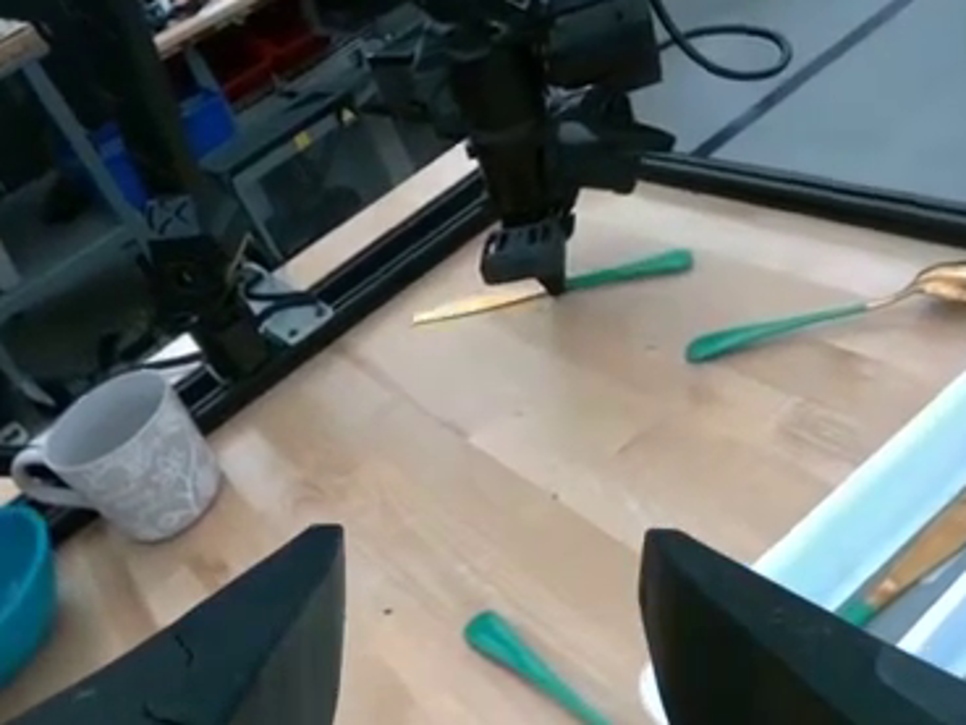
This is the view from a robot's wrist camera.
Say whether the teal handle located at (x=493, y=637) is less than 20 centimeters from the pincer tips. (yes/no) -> no
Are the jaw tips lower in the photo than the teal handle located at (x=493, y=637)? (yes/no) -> no
